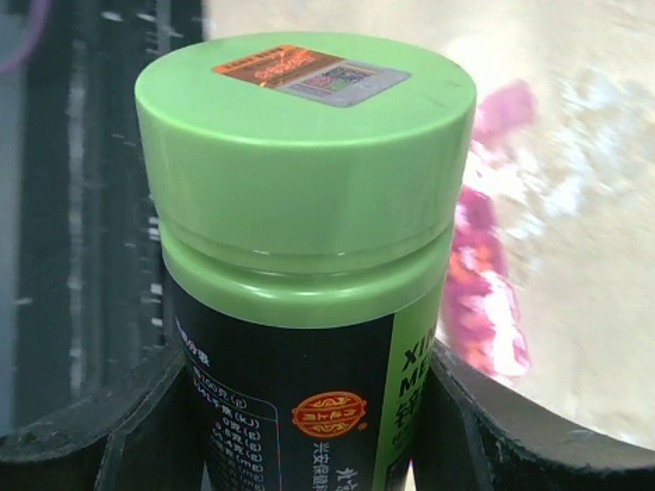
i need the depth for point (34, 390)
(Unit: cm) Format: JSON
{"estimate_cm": 38.2}
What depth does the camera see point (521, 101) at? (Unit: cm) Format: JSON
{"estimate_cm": 37.7}
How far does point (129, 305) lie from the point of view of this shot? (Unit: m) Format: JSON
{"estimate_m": 0.387}
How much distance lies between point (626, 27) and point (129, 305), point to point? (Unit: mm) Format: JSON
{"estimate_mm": 390}
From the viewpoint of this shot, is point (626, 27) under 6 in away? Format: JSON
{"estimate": false}
